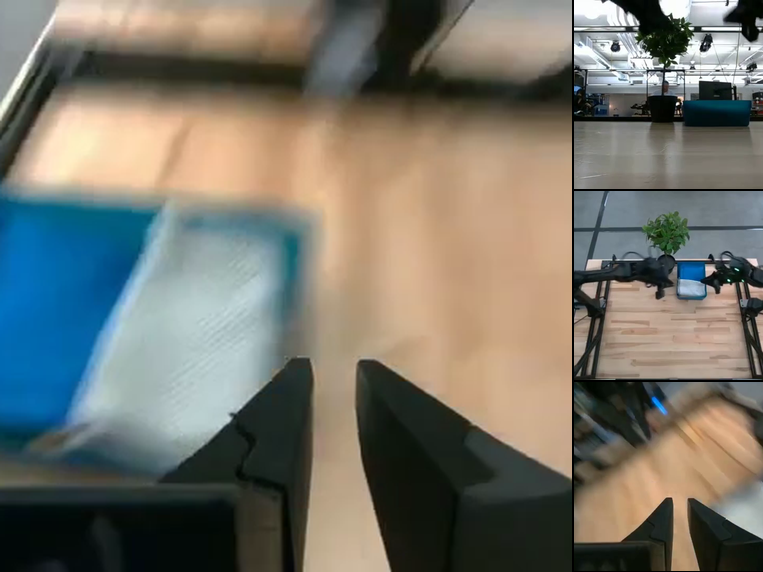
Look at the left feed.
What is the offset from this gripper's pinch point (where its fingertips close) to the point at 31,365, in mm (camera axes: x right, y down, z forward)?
(-163, 28, 197)

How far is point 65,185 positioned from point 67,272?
0.133 m

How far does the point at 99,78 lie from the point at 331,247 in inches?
12.02

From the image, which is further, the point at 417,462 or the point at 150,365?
the point at 150,365

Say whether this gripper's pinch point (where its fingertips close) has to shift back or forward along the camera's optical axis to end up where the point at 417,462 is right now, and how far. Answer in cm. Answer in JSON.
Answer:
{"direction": "back", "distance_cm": 4.1}

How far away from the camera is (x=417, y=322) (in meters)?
0.376

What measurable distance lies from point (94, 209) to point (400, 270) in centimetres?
23.4

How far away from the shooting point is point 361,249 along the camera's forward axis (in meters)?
0.409

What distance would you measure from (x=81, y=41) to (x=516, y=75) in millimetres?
444

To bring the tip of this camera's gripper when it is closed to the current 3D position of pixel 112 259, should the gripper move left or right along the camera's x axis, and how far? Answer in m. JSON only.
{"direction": "left", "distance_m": 0.130}

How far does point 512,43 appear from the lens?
1.732ft

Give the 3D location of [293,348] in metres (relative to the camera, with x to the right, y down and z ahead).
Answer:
(0.005, 0.044, 0.364)

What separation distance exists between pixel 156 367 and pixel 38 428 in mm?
75

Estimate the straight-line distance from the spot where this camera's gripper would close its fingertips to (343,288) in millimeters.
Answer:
284

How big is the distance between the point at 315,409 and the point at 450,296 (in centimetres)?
13.5

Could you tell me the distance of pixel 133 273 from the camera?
1.139ft

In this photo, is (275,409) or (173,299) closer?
(275,409)

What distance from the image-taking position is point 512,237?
414 mm

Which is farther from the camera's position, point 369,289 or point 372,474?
point 369,289

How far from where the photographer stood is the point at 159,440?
285 millimetres

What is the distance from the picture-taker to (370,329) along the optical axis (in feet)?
1.220

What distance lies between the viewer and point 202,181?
447 mm

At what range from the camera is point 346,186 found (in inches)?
17.49

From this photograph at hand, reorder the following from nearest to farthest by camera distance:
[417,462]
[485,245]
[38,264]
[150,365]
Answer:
[417,462], [150,365], [38,264], [485,245]

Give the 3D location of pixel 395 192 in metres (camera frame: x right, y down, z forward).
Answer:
(0.093, -0.079, 0.439)

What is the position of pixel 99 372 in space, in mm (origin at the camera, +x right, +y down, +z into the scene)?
(-105, 49, 289)

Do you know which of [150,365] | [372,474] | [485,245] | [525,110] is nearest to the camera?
[372,474]
